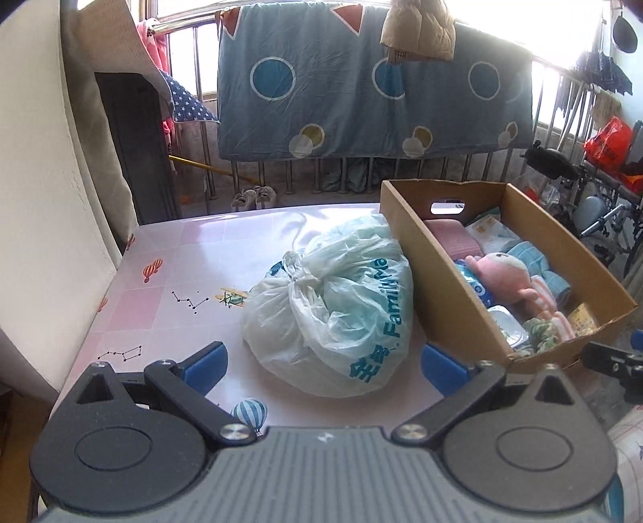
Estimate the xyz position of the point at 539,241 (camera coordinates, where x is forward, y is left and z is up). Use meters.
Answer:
(0.483, -0.427, 0.063)

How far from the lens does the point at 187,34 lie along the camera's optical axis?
1074 mm

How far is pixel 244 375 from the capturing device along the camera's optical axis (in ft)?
1.171

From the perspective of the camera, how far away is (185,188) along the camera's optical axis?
5.105 feet

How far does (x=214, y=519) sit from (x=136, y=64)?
0.691m

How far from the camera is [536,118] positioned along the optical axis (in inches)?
52.00

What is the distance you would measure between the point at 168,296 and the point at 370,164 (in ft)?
4.545

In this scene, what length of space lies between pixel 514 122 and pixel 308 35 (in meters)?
1.238

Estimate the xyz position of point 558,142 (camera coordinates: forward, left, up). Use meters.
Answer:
(1.388, -1.553, 0.867)

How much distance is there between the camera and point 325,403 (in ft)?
1.081

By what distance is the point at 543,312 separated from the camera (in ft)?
1.229

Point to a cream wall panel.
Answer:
[40,201]

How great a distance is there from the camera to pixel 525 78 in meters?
1.140

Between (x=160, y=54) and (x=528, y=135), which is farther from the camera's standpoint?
(x=528, y=135)

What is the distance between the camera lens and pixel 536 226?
0.481 metres

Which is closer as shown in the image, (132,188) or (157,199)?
(132,188)

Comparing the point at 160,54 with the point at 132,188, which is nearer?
the point at 132,188

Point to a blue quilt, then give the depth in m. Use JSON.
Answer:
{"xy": [374, 85], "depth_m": 1.254}

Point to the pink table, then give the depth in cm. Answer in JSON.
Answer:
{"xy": [161, 282], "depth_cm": 49.3}

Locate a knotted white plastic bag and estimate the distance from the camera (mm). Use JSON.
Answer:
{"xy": [334, 310], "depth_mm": 335}

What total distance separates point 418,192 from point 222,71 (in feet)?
4.115

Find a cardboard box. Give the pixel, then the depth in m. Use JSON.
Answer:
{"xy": [450, 290], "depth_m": 0.303}
